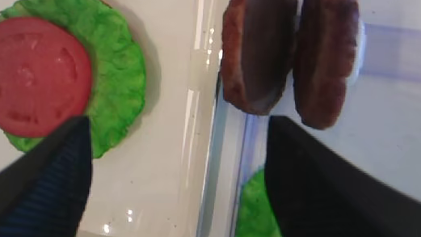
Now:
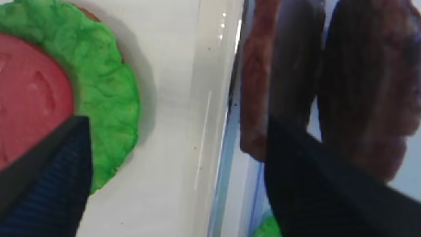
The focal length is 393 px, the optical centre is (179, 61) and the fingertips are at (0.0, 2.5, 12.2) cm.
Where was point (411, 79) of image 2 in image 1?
[344, 32]
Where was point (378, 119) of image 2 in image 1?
[322, 64]
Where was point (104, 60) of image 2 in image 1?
[117, 38]
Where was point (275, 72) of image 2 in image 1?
[247, 33]
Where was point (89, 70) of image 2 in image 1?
[105, 47]
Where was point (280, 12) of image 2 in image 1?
out of view
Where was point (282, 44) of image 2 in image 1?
[252, 13]
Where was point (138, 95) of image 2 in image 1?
[145, 67]
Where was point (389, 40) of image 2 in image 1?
[328, 5]
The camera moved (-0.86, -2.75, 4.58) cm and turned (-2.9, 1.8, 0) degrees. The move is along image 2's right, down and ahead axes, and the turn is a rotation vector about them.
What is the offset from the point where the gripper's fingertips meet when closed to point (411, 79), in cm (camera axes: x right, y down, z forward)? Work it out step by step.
Same point in image 1: (344, 32)
Lens distortion: small
Corrected for the turn = (344, 32) rotated by (2.9, -1.8, 0) degrees = (330, 12)
Disparity in x = 330 − 411 = -81 px
Pixels from centre = 330 − 179 = 151 px
Depth = (focal length × move right − pixels from centre × move ahead) / disparity = (393 × (-0.86) − 151 × 4.58) / (-81) = (-337.98 − 691.58) / (-81) = -1029.56 / (-81) = 12.7 cm
Right of the camera = (x − centre x) × depth / focal length = (411 − 179) × 12.7 / 393 = 7.5 cm
Down from the camera = (y − centre y) × depth / focal length = (79 − 61) × 12.7 / 393 = 0.6 cm
Offset = (right, down, depth) − fingertips = (7.5, 0.6, 12.7) − (0.0, 2.5, 12.2) = (7.5, -1.9, 0.5) cm
Between the fingers? no
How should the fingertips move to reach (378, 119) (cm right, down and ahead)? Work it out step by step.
Same point in image 1: (322, 64)
Lens distortion: small
Corrected for the turn = (322, 64) rotated by (2.9, -1.8, 0) degrees = (308, 44)
Disparity in y = 44 − 119 = -75 px
Pixels from centre = 44 − 61 = -17 px
Depth = (focal length × move down − pixels from centre × move ahead) / disparity = (393 × (-2.75) − (-17) × 4.58) / (-75) = (-1080.75 − (-77.86)) / (-75) = -1002.89 / (-75) = 13.4 cm
Right of the camera = (x − centre x) × depth / focal length = (378 − 179) × 13.4 / 393 = 6.8 cm
Down from the camera = (y − centre y) × depth / focal length = (119 − 61) × 13.4 / 393 = 2.0 cm
Offset = (right, down, depth) − fingertips = (6.8, 2.0, 13.4) − (0.0, 2.5, 12.2) = (6.8, -0.5, 1.2) cm
Between the fingers? no
